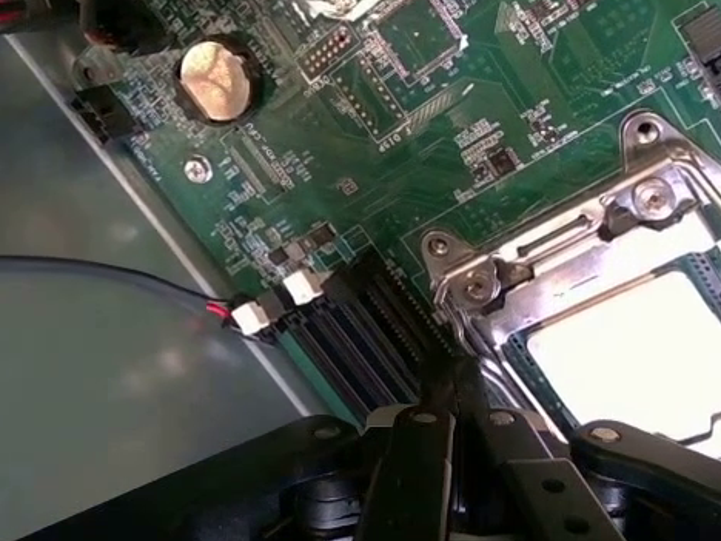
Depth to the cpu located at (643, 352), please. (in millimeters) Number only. 143
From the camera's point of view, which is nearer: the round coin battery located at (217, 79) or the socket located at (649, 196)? socket
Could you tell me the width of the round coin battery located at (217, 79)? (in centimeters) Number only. 2.1
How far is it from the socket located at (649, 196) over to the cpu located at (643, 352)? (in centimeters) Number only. 3.9
